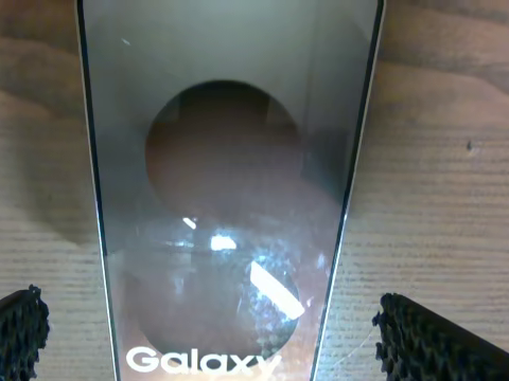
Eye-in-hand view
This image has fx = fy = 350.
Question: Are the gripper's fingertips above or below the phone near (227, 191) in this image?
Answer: below

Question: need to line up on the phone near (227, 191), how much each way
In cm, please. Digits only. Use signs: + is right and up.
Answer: (+0.3, +2.7)

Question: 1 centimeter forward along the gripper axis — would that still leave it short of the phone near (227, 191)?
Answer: yes

